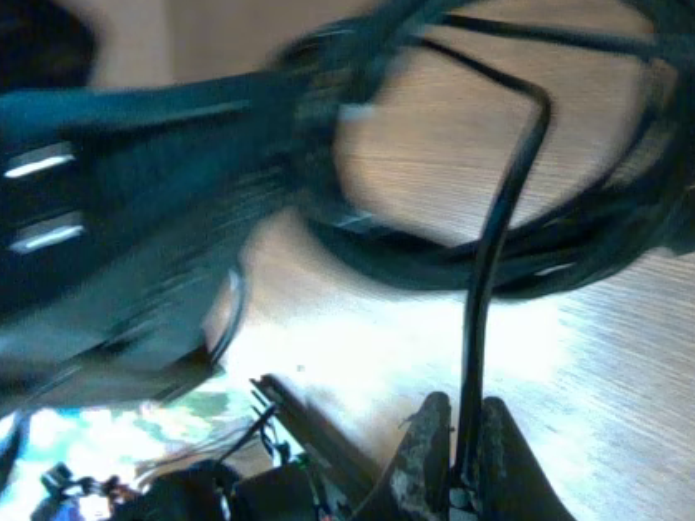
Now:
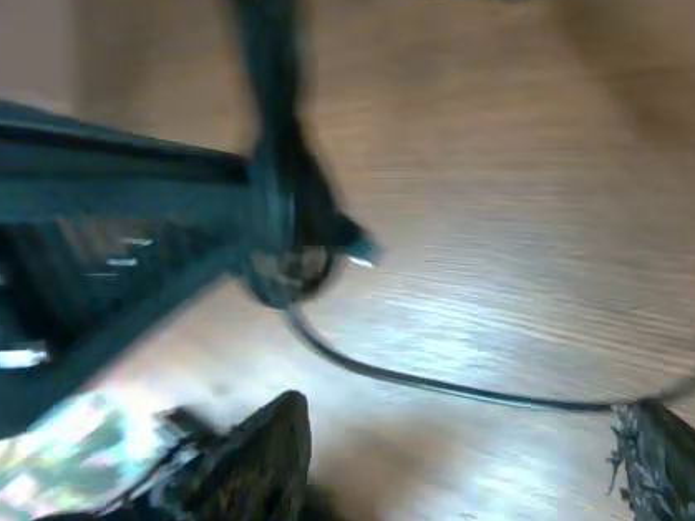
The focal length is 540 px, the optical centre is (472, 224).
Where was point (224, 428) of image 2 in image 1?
[303, 401]
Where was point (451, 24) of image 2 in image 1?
[472, 104]
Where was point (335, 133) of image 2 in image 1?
[382, 176]
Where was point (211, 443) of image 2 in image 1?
[293, 413]
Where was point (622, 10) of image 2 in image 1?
[605, 125]
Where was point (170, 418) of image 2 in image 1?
[261, 386]
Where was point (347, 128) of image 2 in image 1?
[391, 174]
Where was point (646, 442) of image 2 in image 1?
on the gripper
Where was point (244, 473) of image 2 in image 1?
on the gripper
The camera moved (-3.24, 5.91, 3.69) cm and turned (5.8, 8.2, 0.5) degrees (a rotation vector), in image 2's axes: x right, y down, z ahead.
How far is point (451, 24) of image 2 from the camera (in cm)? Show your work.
In image 1: (472, 104)
Lens distortion: small
Without the rotation = (472, 104) rotated by (-5.8, -8.2, -0.5) degrees = (394, 160)
Disparity in y = 160 - 24 = 136 px
Pixels from centre = 160 - 224 = -64 px
Depth = (focal length × move down - pixels from centre × move ahead) / disparity = (540 × 5.91 - (-64) × 3.69) / 136 = (3191.4 - (-236.16)) / 136 = 3427.56 / 136 = 25.2 cm
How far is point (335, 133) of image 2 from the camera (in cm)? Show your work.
In image 1: (382, 176)
Lens distortion: small
Without the rotation = (382, 176) rotated by (-5.8, -8.2, -0.5) degrees = (300, 231)
Disparity in y = 231 - 133 = 98 px
Pixels from centre = 231 - 224 = 7 px
Depth = (focal length × move down - pixels from centre × move ahead) / disparity = (540 × 5.91 - 7 × 3.69) / 98 = (3191.4 - 25.83) / 98 = 3165.57 / 98 = 32.3 cm
